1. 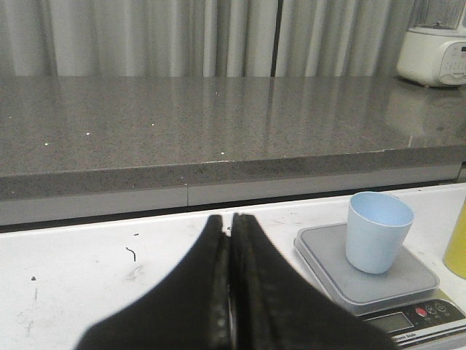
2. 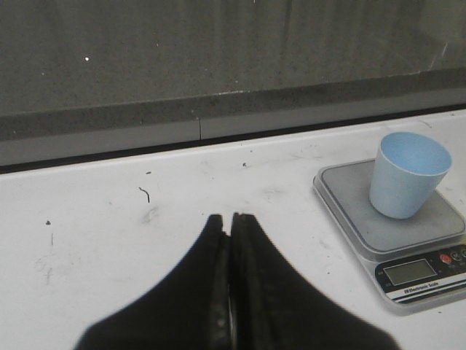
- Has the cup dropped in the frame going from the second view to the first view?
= yes
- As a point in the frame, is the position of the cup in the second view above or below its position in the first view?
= above
